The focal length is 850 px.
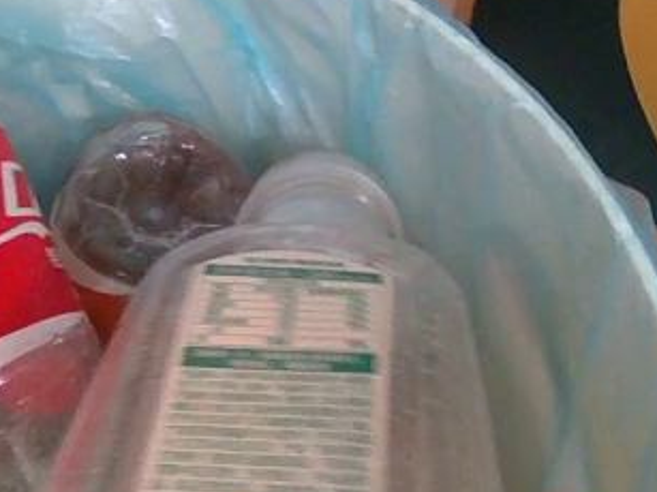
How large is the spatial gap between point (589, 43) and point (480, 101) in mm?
221

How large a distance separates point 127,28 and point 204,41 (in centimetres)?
2.0

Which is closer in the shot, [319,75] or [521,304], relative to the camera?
[521,304]

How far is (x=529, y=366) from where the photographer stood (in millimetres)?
164

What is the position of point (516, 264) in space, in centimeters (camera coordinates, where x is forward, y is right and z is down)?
(16.8, 3.6, 0.4)

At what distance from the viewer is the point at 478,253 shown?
0.582 feet

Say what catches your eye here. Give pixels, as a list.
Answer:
- green-printed label (277, 456)

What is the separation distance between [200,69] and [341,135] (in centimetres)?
4.0

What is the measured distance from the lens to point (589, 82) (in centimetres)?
37.5

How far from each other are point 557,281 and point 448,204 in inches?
1.30

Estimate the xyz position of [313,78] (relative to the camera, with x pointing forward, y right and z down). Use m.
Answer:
(0.196, -0.004, -0.039)

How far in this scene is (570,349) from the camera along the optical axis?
0.505ft

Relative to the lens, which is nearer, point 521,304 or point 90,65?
point 521,304

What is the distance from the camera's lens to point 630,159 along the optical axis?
0.38 meters

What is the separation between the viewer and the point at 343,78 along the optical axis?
19.1 centimetres

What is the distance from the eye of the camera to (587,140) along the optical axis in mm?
393

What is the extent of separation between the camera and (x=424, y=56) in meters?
0.17
